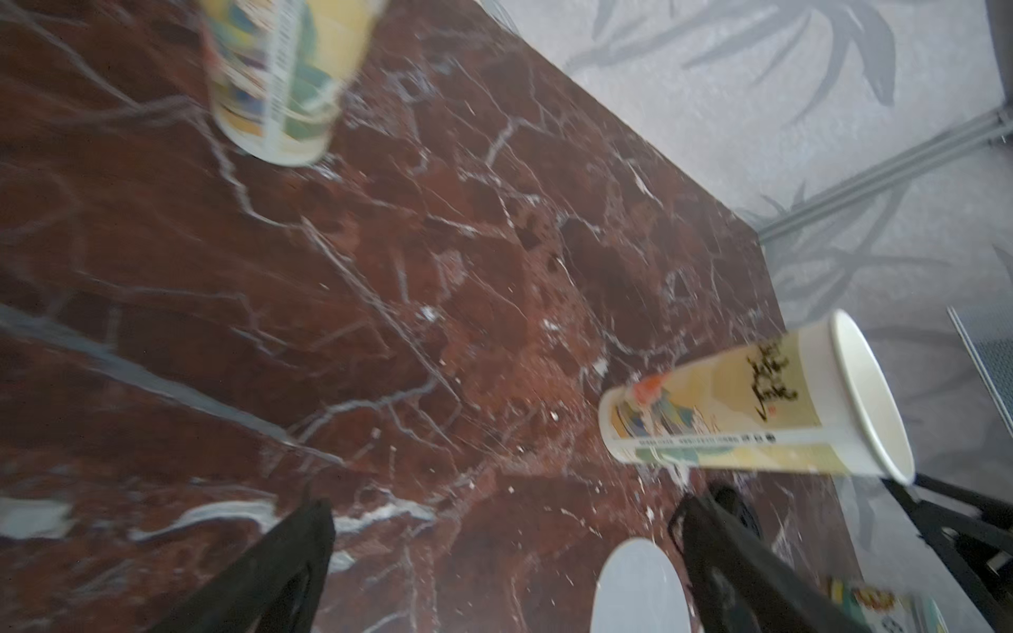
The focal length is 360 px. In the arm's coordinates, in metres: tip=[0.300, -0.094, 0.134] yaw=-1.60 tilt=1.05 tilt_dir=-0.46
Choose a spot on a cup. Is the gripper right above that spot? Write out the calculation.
Cup: at (786, 403)
Going straight down, the gripper lands at: (365, 505)
Offset right in the picture: about 0.175 m
Offset up in the picture: about 0.047 m
Picture right, in the arm's axes = (cos(yaw), sin(yaw)) = (cos(-1.60), sin(-1.60)) = (-0.029, -1.000)
Picture up, in the arm's axes = (-sin(yaw), cos(yaw)) = (1.000, -0.029)
Move = offset right * picture right + offset up * picture up = 0.175 * (-0.029, -1.000) + 0.047 * (1.000, -0.029) = (0.042, -0.176) m
Goal = tip + move = (0.300, -0.094) + (0.042, -0.176) = (0.342, -0.270) m
Length of the move = sqrt(0.042^2 + (-0.176)^2) = 0.181 m
Lined up (within 0.02 m)? 0.181 >= 0.02, so no
